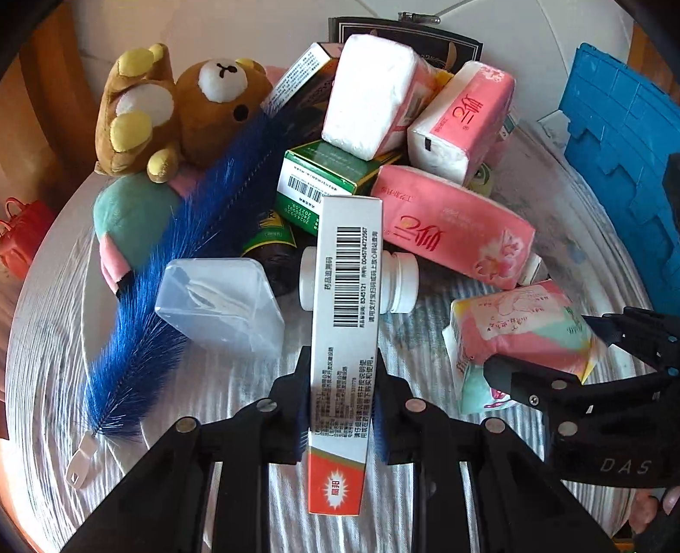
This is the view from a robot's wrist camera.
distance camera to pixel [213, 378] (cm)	13.9
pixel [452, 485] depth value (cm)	4.3
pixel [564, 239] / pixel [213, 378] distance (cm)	33.9
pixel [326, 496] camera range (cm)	8.1
